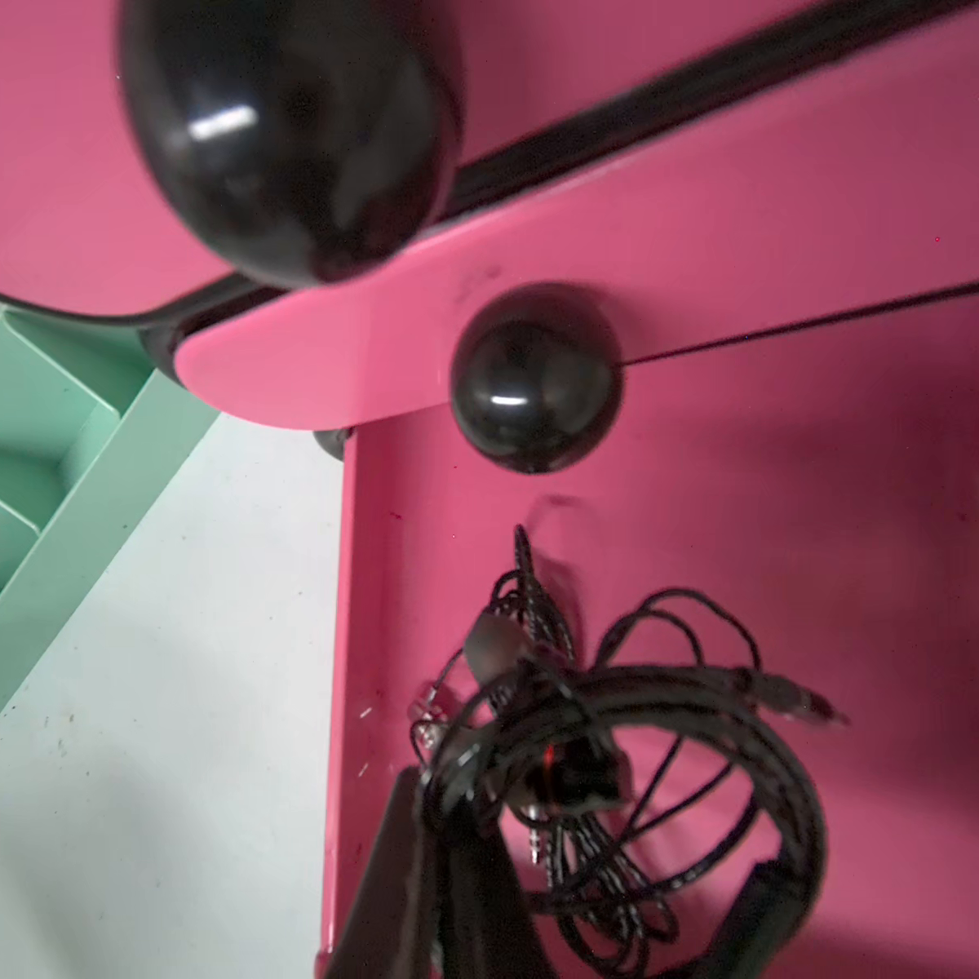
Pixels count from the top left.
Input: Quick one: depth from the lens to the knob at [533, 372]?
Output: Depth: 0.089 m.
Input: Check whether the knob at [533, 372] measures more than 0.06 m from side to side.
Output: No.
